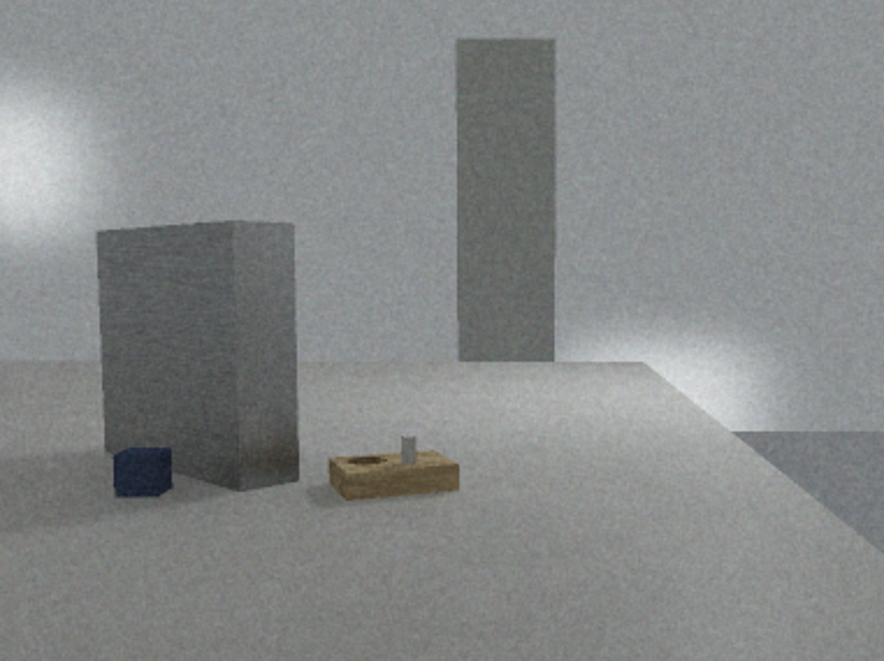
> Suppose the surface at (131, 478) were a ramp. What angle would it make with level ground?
approximately 90°
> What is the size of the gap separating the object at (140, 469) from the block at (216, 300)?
approximately 2.0 centimeters
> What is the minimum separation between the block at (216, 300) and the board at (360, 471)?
approximately 1.9 centimeters
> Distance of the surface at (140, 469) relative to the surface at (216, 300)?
approximately 9.9 centimeters
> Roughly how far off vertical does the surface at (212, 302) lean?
approximately 0°
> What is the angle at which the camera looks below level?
approximately 3°
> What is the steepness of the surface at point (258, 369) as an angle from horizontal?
approximately 90°
